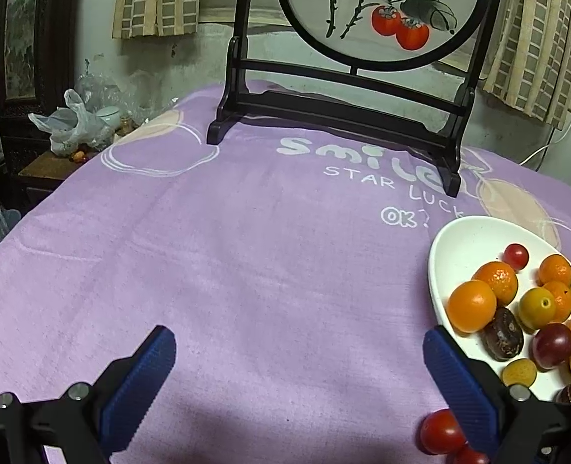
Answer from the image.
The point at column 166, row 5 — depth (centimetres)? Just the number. 74.8
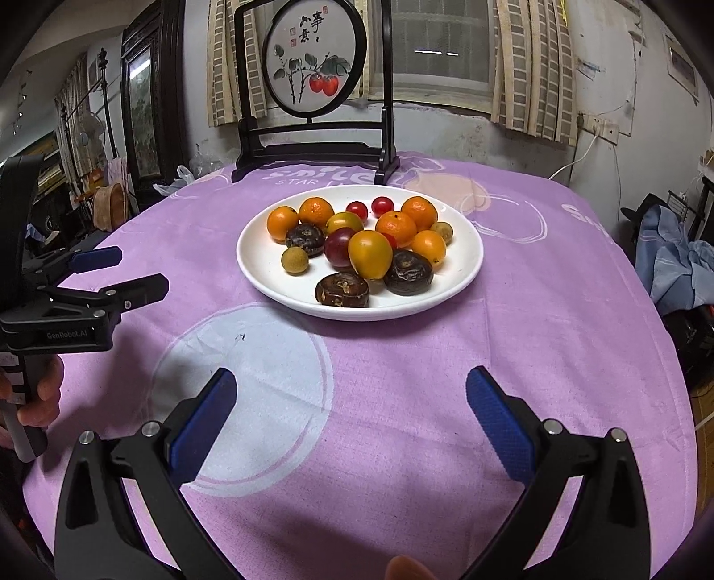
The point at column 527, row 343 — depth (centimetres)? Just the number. 18.5
